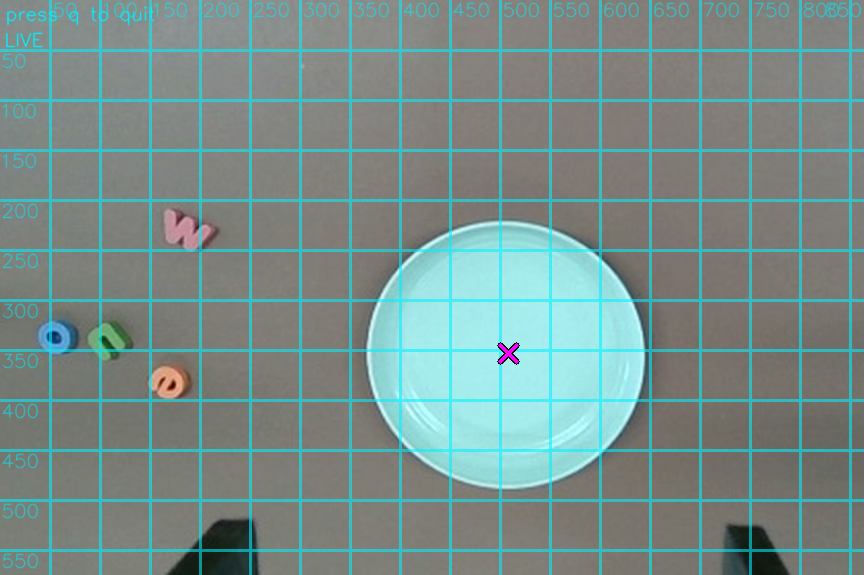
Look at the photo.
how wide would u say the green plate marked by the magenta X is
about 20.0 cm
